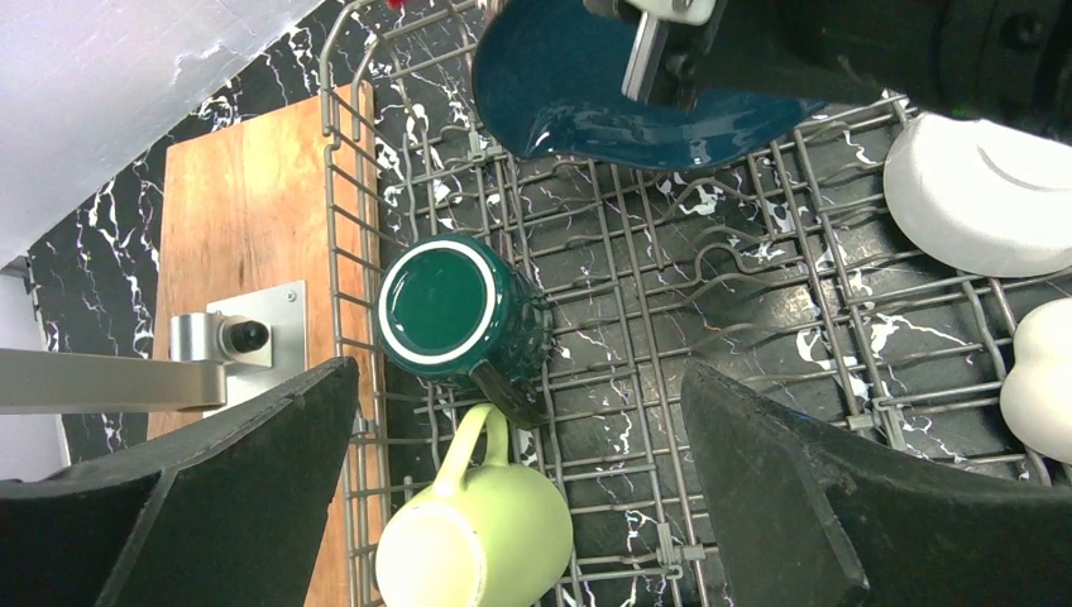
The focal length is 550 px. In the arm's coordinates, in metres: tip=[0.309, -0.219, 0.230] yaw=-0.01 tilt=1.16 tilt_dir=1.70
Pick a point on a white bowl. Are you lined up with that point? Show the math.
White bowl: pixel (976, 180)
Going straight down, the gripper lands at: (623, 420)
Offset right in the picture: about 0.184 m
Offset up in the picture: about 0.108 m
Picture right, in the arm's axes = (cos(yaw), sin(yaw)) = (cos(-0.01), sin(-0.01)) = (1.000, -0.010)
Picture up, in the arm's axes = (-sin(yaw), cos(yaw)) = (0.010, 1.000)
Move = offset right * picture right + offset up * picture up = 0.184 * (1.000, -0.010) + 0.108 * (0.010, 1.000) = (0.185, 0.106) m
Goal = tip + move = (0.309, -0.219) + (0.185, 0.106) = (0.494, -0.113) m
Length of the move = sqrt(0.185^2 + 0.106^2) = 0.213 m
Lined up (within 0.02 m)? 0.213 >= 0.02, so no
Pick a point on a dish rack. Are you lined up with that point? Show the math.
Dish rack: pixel (742, 264)
Going straight down, the gripper lands at: (623, 420)
Offset right in the picture: about 0.079 m
Offset up in the picture: about 0.094 m
Picture right, in the arm's axes = (cos(yaw), sin(yaw)) = (cos(-0.01), sin(-0.01)) = (1.000, -0.010)
Picture up, in the arm's axes = (-sin(yaw), cos(yaw)) = (0.010, 1.000)
Move = offset right * picture right + offset up * picture up = 0.079 * (1.000, -0.010) + 0.094 * (0.010, 1.000) = (0.080, 0.093) m
Goal = tip + move = (0.309, -0.219) + (0.080, 0.093) = (0.389, -0.126) m
Length of the move = sqrt(0.080^2 + 0.093^2) = 0.123 m
Lined up (within 0.02 m)? 0.123 >= 0.02, so no
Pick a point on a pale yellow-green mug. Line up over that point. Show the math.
Pale yellow-green mug: pixel (474, 549)
Going straight down, the gripper lands at: (623, 420)
Offset right in the picture: about -0.052 m
Offset up in the picture: about -0.062 m
Picture right, in the arm's axes = (cos(yaw), sin(yaw)) = (cos(-0.01), sin(-0.01)) = (1.000, -0.010)
Picture up, in the arm's axes = (-sin(yaw), cos(yaw)) = (0.010, 1.000)
Move = offset right * picture right + offset up * picture up = -0.052 * (1.000, -0.010) + (-0.062) * (0.010, 1.000) = (-0.053, -0.061) m
Goal = tip + move = (0.309, -0.219) + (-0.053, -0.061) = (0.256, -0.280) m
Length of the move = sqrt((-0.053)^2 + (-0.061)^2) = 0.081 m
Already lined up (within 0.02 m)? 0.081 >= 0.02, so no
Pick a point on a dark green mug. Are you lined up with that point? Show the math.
Dark green mug: pixel (463, 312)
Going straight down, the gripper lands at: (623, 420)
Offset right in the picture: about -0.070 m
Offset up in the picture: about 0.051 m
Picture right, in the arm's axes = (cos(yaw), sin(yaw)) = (cos(-0.01), sin(-0.01)) = (1.000, -0.010)
Picture up, in the arm's axes = (-sin(yaw), cos(yaw)) = (0.010, 1.000)
Move = offset right * picture right + offset up * picture up = -0.070 * (1.000, -0.010) + 0.051 * (0.010, 1.000) = (-0.069, 0.052) m
Goal = tip + move = (0.309, -0.219) + (-0.069, 0.052) = (0.240, -0.167) m
Length of the move = sqrt((-0.069)^2 + 0.052^2) = 0.086 m
Lined up (within 0.02 m)? 0.086 >= 0.02, so no
